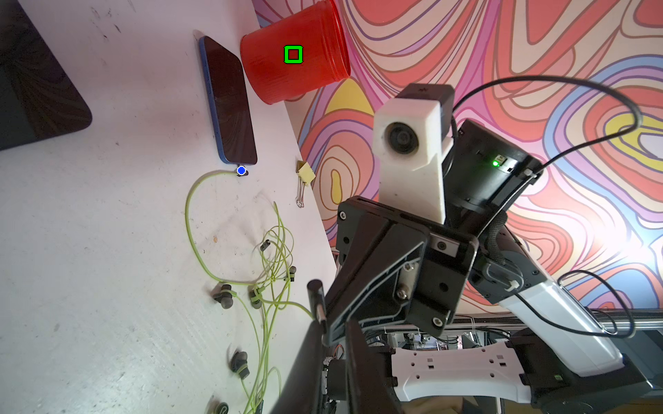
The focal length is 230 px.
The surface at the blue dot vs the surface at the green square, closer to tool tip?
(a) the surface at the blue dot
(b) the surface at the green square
a
